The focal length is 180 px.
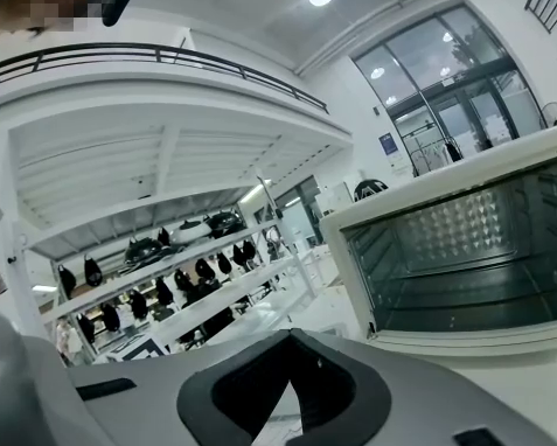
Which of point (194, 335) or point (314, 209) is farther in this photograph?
point (314, 209)

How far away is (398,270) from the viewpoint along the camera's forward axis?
38.0 centimetres

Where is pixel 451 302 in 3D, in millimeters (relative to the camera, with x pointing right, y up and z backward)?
(315, -137, -215)

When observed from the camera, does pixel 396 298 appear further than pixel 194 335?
No

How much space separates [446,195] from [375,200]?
8.9 cm

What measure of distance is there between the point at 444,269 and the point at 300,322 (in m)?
0.424

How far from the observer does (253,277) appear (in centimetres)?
152.1

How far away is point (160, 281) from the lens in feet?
4.466

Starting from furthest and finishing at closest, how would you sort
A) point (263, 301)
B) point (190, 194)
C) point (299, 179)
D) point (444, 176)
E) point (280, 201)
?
point (280, 201) > point (299, 179) > point (263, 301) > point (190, 194) > point (444, 176)

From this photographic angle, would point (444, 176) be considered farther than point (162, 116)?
No

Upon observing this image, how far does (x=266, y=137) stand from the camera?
9.546 ft

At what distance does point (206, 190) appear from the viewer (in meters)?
1.331

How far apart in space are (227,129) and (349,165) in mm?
2957

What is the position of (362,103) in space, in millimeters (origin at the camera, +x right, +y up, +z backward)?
(1853, 2804, -3471)

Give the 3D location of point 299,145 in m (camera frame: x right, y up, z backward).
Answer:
(0.431, 1.668, -3.666)

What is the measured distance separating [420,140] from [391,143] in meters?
0.630

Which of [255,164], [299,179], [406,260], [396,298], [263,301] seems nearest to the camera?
[396,298]

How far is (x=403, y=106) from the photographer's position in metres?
3.013

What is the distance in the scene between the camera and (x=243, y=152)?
3075mm

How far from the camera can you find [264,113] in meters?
1.973

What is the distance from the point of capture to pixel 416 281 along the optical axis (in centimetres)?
34.1

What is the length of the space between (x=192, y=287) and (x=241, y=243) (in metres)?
0.740

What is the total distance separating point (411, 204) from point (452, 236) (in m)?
0.276
